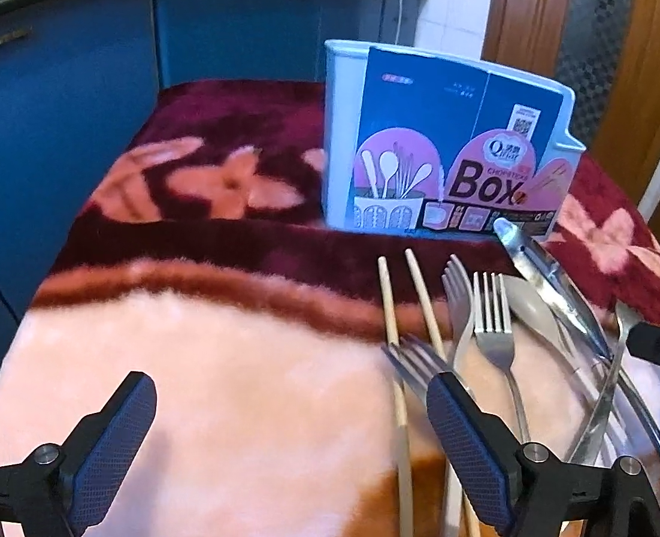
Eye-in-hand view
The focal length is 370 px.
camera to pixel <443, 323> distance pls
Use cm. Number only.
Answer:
19
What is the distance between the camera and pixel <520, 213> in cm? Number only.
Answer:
24
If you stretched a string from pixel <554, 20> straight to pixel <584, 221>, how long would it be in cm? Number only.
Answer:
126
